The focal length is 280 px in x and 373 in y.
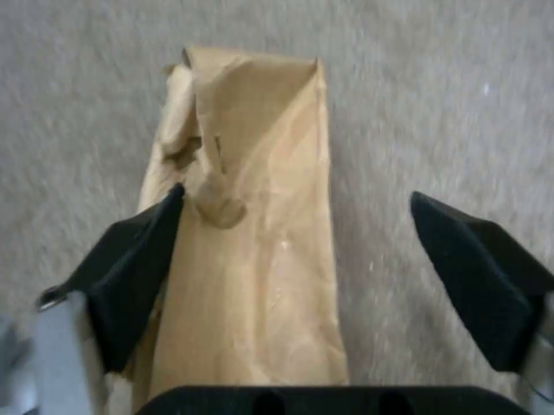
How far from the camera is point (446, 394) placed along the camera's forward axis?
52 millimetres
